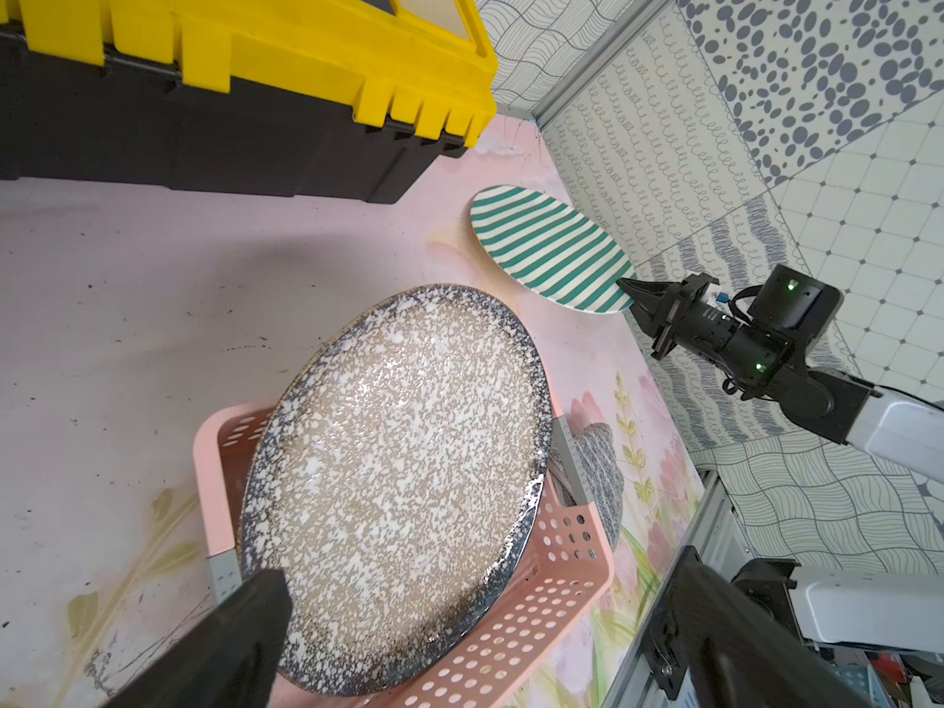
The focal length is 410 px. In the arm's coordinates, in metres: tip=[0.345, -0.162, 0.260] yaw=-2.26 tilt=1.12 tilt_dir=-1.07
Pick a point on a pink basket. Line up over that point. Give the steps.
Pink basket: at (460, 692)
Where the gripper would land: (251, 604)
Error right in the picture ≈ 0.130 m
Error up in the picture ≈ -0.047 m
Picture right, in the arm's axes = (cos(yaw), sin(yaw)) = (cos(-2.26), sin(-2.26)) = (-0.636, -0.772)
Picture up, in the arm's axes = (-sin(yaw), cos(yaw)) = (0.772, -0.636)
Move = error right * picture right + error up * picture up = 0.130 * (-0.636, -0.772) + (-0.047) * (0.772, -0.636) = (-0.119, -0.070) m
New position = tip + move = (0.345, -0.162) + (-0.119, -0.070) = (0.226, -0.232) m
Length of the move = sqrt((-0.119)^2 + (-0.070)^2) = 0.138 m
Already lined up (within 0.02 m)? 0.138 >= 0.02, so no
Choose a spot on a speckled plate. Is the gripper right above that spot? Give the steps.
Speckled plate: at (394, 485)
Where the gripper would land: (251, 604)
Error right in the picture ≈ 0.061 m
Error up in the picture ≈ 0.067 m
Picture right, in the arm's axes = (cos(yaw), sin(yaw)) = (cos(-2.26), sin(-2.26)) = (-0.636, -0.772)
Picture up, in the arm's axes = (-sin(yaw), cos(yaw)) = (0.772, -0.636)
Move = error right * picture right + error up * picture up = 0.061 * (-0.636, -0.772) + 0.067 * (0.772, -0.636) = (0.013, -0.090) m
New position = tip + move = (0.345, -0.162) + (0.013, -0.090) = (0.358, -0.252) m
Length of the move = sqrt(0.013^2 + (-0.090)^2) = 0.091 m
Lined up (within 0.02 m)? 0.091 >= 0.02, so no
